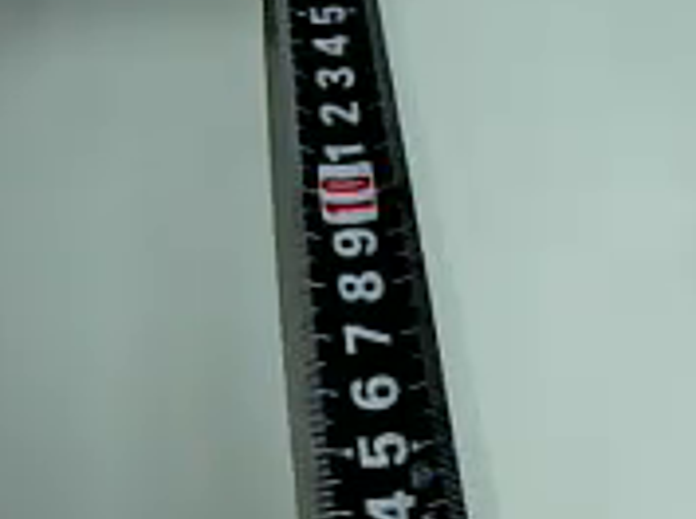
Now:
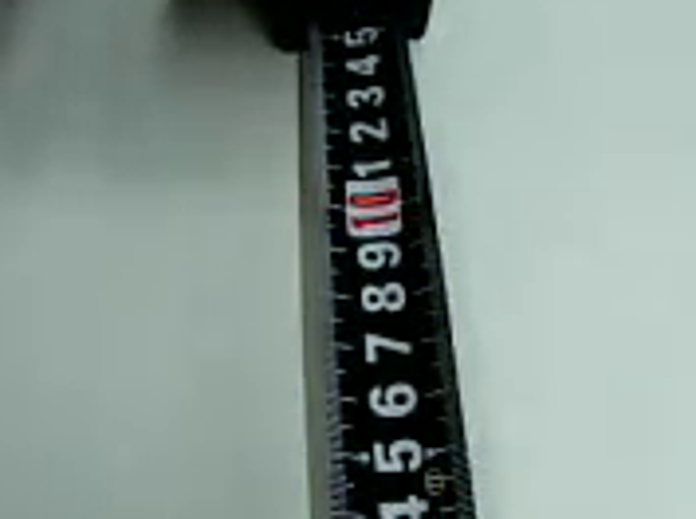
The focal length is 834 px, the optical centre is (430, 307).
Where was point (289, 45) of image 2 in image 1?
out of view
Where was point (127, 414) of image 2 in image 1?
[104, 231]
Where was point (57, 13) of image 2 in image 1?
out of view
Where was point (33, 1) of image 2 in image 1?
out of view
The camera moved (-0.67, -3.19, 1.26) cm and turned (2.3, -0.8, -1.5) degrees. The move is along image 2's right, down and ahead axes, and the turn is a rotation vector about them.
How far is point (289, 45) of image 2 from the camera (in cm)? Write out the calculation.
Same point in image 1: out of view, so can't triangulate
Depth ~ 19.3 cm
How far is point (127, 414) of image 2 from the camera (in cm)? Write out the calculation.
Same point in image 1: (104, 231)
Lens distortion: too large to triangulate
Depth ~ 15.3 cm
